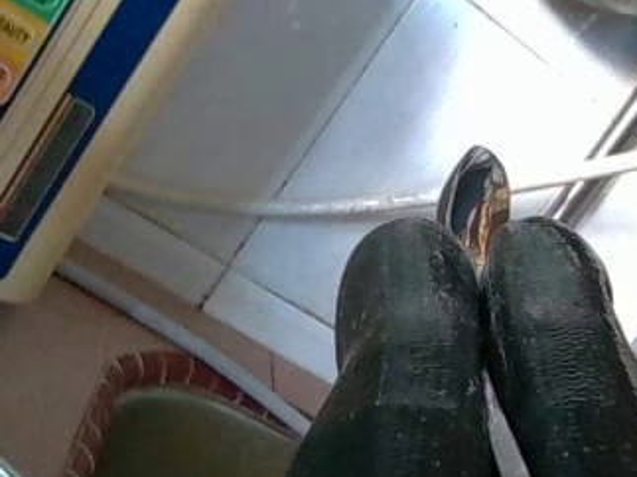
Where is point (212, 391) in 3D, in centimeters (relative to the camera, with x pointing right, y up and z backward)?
(-6.2, -9.1, -48.3)

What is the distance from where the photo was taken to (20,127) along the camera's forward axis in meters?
0.340

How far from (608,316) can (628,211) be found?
55.1cm

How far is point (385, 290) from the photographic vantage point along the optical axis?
7.7cm

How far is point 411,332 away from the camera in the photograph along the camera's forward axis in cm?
6.9

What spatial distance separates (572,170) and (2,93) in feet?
1.040

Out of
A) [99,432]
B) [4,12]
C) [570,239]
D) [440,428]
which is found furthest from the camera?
[99,432]

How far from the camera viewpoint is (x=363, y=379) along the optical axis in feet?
0.212

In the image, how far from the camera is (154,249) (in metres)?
0.537

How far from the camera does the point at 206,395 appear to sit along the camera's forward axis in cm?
47.4

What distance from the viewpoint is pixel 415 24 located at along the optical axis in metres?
0.521

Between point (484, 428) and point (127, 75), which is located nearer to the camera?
point (484, 428)

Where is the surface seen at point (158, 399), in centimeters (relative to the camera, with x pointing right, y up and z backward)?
(-8.7, -8.9, -45.0)

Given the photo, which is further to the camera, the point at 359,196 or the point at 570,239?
the point at 359,196

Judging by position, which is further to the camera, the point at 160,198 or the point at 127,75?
the point at 160,198

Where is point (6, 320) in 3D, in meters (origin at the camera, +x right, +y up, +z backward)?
(-0.149, -0.040, -0.402)

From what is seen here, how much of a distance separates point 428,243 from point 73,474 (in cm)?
28.5

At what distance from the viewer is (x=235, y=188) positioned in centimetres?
53.2

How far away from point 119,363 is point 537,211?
30.0 centimetres

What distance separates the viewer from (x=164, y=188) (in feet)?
1.721

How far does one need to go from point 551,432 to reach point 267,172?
1.566 ft

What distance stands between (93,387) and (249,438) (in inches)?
4.68

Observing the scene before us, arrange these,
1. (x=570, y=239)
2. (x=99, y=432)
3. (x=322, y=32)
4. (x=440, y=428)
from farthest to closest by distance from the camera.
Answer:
(x=322, y=32)
(x=99, y=432)
(x=570, y=239)
(x=440, y=428)
